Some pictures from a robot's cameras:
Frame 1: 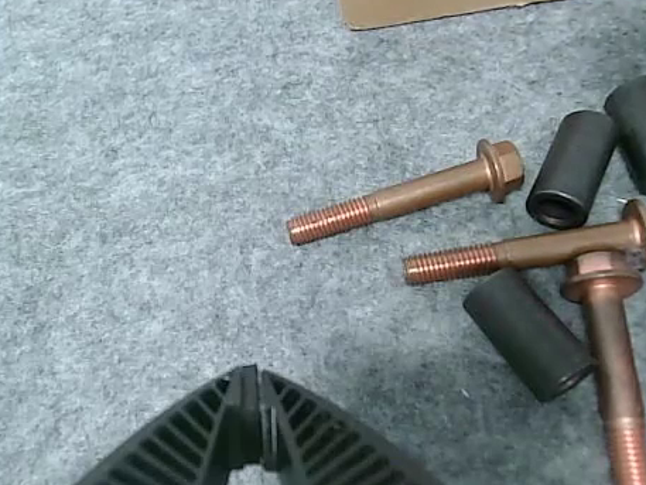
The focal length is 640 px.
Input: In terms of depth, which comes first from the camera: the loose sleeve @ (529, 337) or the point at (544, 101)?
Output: The closer one is the loose sleeve @ (529, 337).
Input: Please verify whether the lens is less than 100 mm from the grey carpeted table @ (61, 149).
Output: No.
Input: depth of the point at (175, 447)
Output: Looks like 103 mm.
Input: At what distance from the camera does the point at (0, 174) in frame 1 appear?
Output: Looks like 175 mm.
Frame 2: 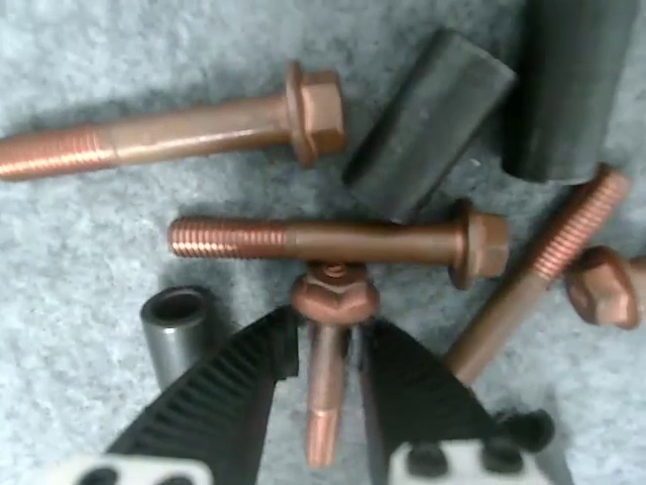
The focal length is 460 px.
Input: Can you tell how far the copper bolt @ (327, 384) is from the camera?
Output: Looks like 126 mm.
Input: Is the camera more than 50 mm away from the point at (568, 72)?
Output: Yes.
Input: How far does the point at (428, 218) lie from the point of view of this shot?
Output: Roughly 117 mm.
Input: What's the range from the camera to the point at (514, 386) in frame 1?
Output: It's 152 mm away.
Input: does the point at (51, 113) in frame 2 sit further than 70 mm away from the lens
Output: Yes.
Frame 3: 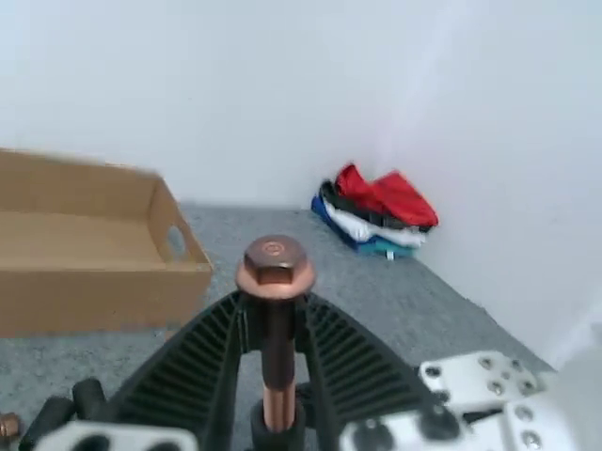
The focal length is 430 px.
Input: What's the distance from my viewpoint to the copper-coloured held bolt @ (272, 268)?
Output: Roughly 116 mm.
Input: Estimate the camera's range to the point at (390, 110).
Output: Maybe 761 mm.
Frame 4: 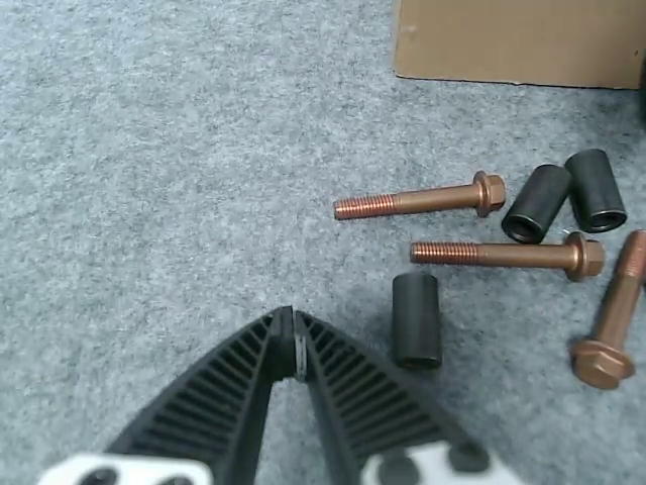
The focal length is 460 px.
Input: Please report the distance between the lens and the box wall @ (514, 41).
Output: Roughly 187 mm from the viewpoint.
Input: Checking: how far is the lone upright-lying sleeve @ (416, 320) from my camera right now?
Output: 141 mm, roughly.
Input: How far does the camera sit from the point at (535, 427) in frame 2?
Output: I'd say 136 mm.
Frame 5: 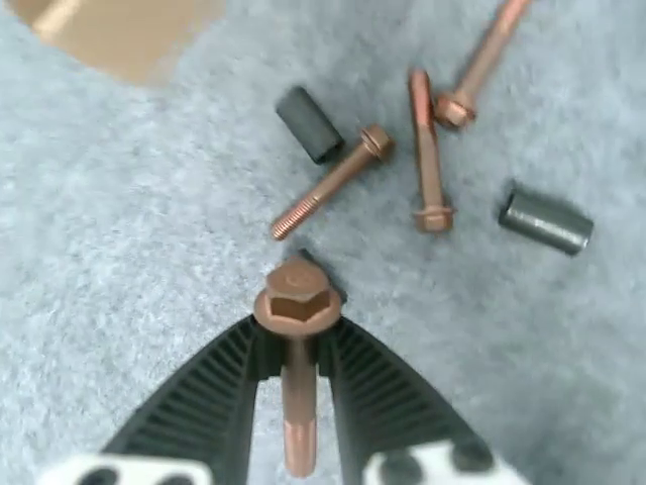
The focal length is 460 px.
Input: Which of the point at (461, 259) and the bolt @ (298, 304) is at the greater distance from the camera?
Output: The point at (461, 259) is deeper.
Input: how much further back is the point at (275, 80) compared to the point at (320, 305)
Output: Estimated 80 mm.
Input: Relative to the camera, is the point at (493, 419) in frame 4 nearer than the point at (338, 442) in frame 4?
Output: No.
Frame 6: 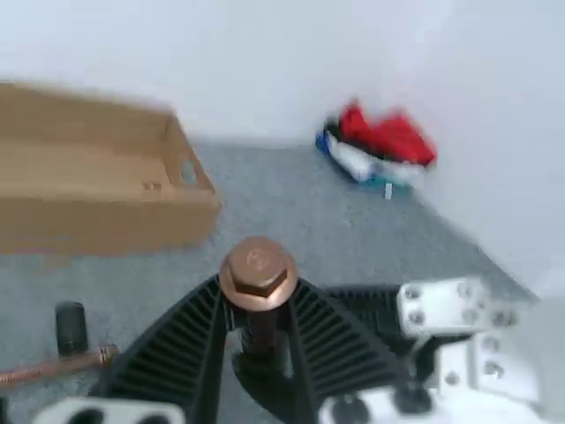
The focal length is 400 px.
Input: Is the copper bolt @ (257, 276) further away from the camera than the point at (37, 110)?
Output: No.
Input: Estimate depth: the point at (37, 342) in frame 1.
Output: I'd estimate 156 mm.
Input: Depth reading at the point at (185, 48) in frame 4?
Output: The camera is 186 mm from the point at (185, 48) in frame 4.
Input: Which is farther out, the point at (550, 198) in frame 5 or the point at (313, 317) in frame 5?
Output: That's the point at (550, 198) in frame 5.
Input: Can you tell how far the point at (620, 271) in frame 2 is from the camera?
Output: Approximately 106 mm.
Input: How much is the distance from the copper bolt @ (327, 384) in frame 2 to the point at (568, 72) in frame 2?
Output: I get 93 mm.
